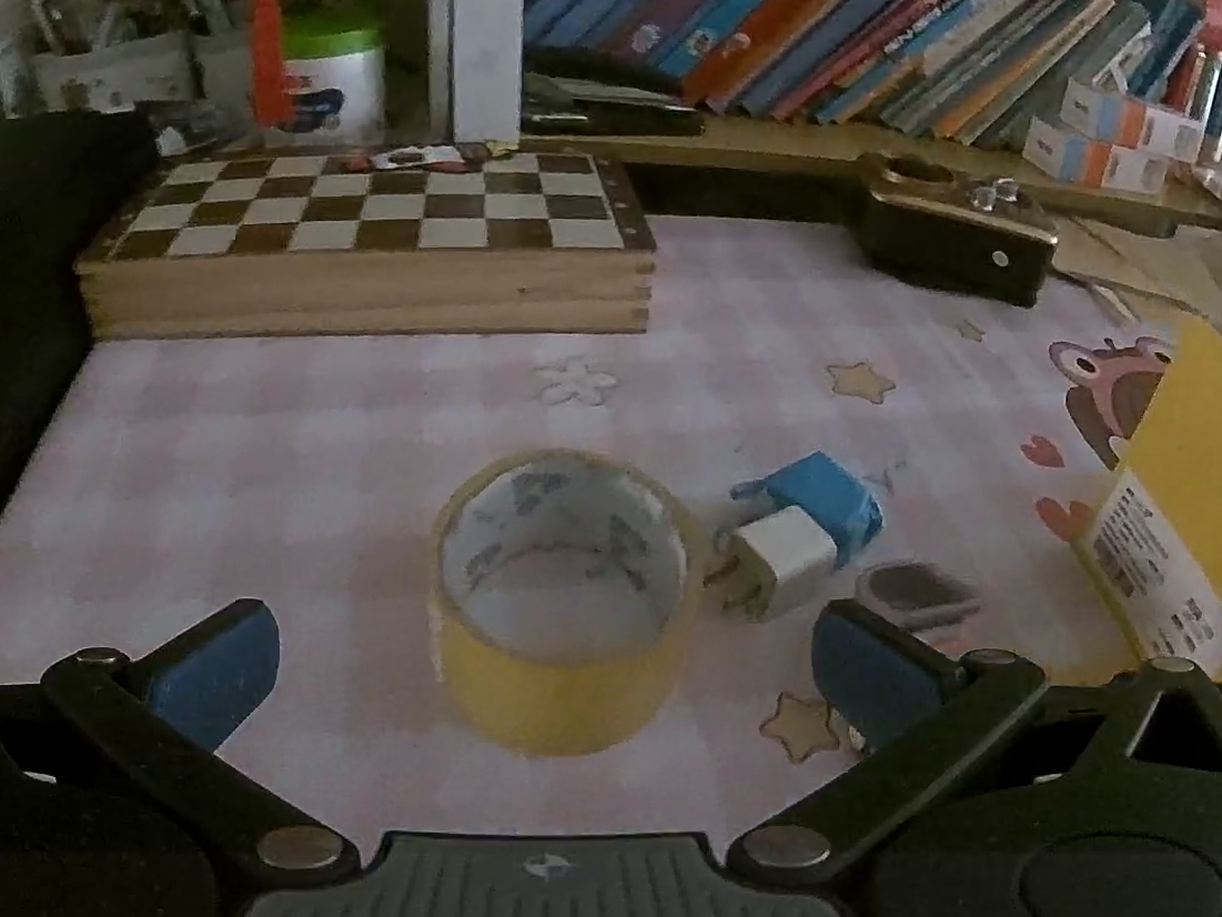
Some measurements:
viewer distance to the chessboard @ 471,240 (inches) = 14.8
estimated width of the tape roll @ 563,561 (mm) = 73
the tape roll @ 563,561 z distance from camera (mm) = 287
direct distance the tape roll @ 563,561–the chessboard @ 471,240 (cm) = 16.3
